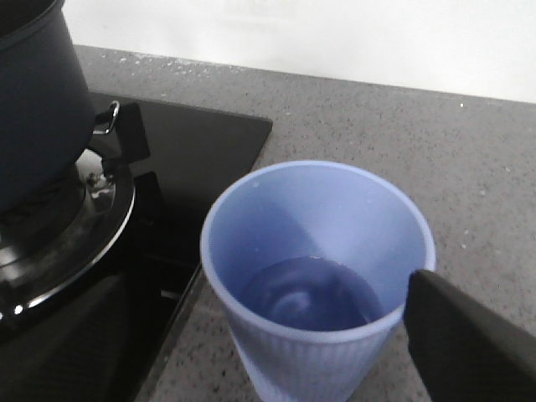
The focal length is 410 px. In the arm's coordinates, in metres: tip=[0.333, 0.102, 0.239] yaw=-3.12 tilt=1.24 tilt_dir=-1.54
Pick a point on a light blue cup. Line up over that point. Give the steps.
Light blue cup: at (332, 211)
Spot straight below the gripper: (276, 336)
Offset right in the picture ~ 0.026 m
Offset up in the picture ~ 0.065 m
Picture right, in the arm's axes = (cos(yaw), sin(yaw)) = (cos(-3.12), sin(-3.12)) = (-1.000, -0.022)
Picture up, in the arm's axes = (-sin(yaw), cos(yaw)) = (0.022, -1.000)
Move = offset right * picture right + offset up * picture up = 0.026 * (-1.000, -0.022) + 0.065 * (0.022, -1.000) = (-0.025, -0.066) m
Goal = tip + move = (0.333, 0.102) + (-0.025, -0.066) = (0.308, 0.036) m
Length of the move = sqrt((-0.025)**2 + (-0.066)**2) = 0.071 m
Lined up already (within 0.02 m)? 0.071 >= 0.02, so no
